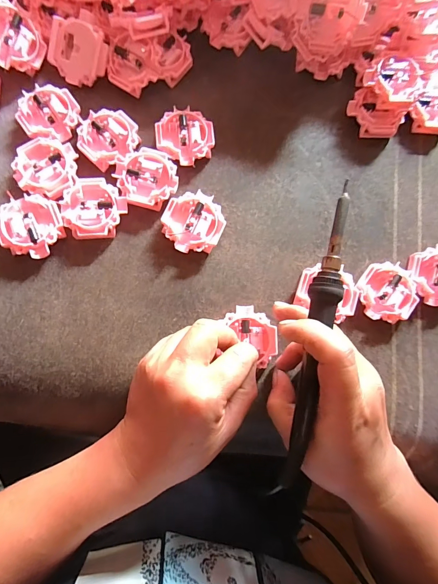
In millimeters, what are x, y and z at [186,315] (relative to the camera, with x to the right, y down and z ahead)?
(-29, 22, 274)

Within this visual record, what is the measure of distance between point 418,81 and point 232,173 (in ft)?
0.654

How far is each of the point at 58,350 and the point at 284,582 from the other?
266 mm

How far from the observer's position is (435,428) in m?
0.279

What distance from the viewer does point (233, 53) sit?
0.342m

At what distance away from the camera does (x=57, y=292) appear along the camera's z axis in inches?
10.38

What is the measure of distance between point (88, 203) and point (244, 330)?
0.172m

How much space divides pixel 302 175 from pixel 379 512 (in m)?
0.289

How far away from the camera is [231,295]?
28.4 centimetres

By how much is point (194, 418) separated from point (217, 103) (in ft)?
0.982

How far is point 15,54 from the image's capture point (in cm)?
29.4

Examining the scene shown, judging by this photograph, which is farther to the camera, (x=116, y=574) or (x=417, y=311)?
(x=417, y=311)

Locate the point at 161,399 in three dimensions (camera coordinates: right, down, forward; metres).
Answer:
(-0.038, 0.070, 0.197)

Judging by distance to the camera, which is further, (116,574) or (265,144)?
(265,144)

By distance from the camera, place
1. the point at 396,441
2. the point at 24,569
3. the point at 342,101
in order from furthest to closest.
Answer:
1. the point at 342,101
2. the point at 396,441
3. the point at 24,569

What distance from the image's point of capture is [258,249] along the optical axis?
0.977ft

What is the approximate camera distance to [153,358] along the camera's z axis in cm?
21.9

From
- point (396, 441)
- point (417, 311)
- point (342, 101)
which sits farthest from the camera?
point (342, 101)

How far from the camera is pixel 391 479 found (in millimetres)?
218

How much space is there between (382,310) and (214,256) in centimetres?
15.6

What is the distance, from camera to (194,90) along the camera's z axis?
0.331m

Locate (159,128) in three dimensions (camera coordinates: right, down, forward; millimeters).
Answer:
(-56, -147, 302)

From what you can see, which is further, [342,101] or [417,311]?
[342,101]
